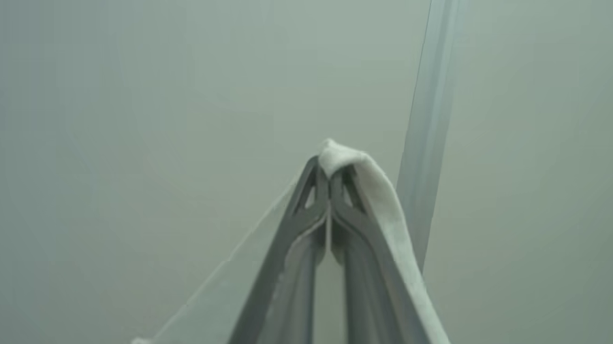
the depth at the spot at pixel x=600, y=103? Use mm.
577 millimeters.
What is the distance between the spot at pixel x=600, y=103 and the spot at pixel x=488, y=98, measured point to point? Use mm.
263 millimeters.
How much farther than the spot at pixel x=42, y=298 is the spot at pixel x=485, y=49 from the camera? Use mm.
176 millimeters.
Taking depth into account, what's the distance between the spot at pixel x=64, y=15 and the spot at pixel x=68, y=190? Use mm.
176 millimeters.
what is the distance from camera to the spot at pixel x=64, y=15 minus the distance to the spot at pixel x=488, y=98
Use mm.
-190 millimeters.
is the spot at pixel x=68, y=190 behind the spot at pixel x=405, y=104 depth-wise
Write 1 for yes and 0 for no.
0
